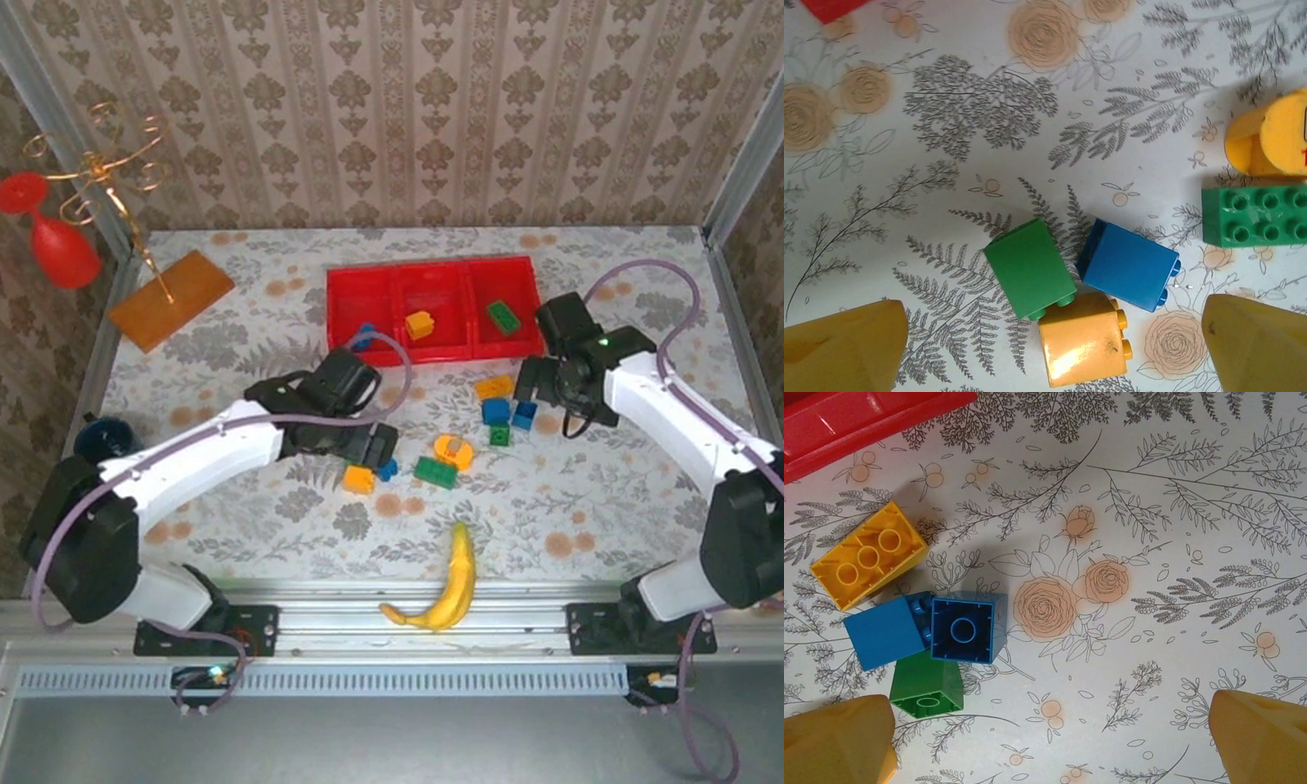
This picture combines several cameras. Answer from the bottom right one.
Can you tell me the distance from the gripper's fingers to the dark blue hollow brick @ (964, 628)? Roughly is fine. Write numbers in words.
Eighty-eight millimetres.

In the gripper's frame of reference, is the orange three-holed brick @ (868, 565) up or down from the jaws' axis, and how much? Roughly is fine. Write numbers in words.
Six millimetres up.

left/right distance from the fingertips to the orange three-holed brick @ (868, 565)
Roughly is fine. Write numbers in words.
One hundred three millimetres left.

